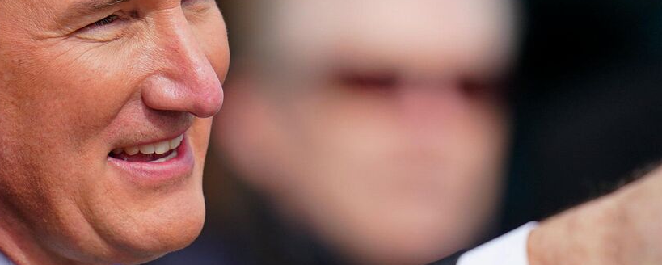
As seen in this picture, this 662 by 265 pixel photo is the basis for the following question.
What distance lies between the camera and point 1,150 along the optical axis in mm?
4867

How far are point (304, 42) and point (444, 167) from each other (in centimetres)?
60

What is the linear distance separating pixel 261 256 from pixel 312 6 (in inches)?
35.1

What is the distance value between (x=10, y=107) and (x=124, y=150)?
202 millimetres

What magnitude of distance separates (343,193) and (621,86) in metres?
1.03

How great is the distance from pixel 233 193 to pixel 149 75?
555 cm

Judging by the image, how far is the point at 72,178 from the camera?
481 cm

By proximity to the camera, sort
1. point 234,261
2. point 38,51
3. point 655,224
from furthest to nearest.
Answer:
point 234,261 → point 38,51 → point 655,224

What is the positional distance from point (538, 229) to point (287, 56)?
6.75 m

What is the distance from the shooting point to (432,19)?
1014 cm

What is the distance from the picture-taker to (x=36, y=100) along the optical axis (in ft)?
15.7

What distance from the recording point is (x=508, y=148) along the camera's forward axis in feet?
35.2

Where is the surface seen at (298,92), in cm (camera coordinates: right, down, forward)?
(-10, -13, 1028)

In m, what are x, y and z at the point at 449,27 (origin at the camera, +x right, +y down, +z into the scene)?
(0.37, -0.33, 10.19)

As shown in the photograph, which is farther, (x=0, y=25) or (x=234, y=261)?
(x=234, y=261)

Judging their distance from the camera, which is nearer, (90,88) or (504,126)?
(90,88)

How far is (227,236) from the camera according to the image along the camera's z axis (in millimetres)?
10099

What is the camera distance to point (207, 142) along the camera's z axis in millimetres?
5091

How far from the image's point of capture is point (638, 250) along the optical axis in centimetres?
338

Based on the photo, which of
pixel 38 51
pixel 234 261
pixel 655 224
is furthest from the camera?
pixel 234 261

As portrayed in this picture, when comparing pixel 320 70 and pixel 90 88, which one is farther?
pixel 320 70

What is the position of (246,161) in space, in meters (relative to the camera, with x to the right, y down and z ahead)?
(-0.27, 0.09, 10.42)

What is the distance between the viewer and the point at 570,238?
352 centimetres
